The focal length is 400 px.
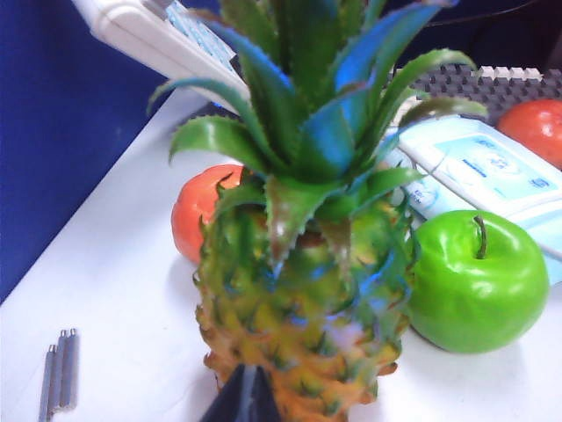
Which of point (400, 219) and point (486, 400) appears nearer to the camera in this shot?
point (400, 219)

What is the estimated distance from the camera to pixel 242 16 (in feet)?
0.390

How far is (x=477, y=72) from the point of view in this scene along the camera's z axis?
499 mm

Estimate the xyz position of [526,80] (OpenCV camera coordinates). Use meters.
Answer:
(0.294, -0.163, 0.494)

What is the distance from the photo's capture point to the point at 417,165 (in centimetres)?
34.6

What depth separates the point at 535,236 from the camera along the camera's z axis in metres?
0.271

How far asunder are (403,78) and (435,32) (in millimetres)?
449

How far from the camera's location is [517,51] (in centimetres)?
52.7

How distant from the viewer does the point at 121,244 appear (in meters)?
0.307

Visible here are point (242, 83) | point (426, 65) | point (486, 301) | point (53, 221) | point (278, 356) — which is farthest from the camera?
point (242, 83)

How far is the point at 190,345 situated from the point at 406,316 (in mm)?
136

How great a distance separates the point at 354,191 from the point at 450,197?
7.85 inches

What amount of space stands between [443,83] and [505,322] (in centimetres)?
35.8

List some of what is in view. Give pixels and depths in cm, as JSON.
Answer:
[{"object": "pineapple", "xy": [299, 300], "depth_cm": 14.5}]

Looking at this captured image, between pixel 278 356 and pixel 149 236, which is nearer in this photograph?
pixel 278 356

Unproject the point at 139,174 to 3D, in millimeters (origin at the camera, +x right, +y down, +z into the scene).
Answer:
(-139, -35, 373)

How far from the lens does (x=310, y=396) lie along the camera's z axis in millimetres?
164

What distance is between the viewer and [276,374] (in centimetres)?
16.3
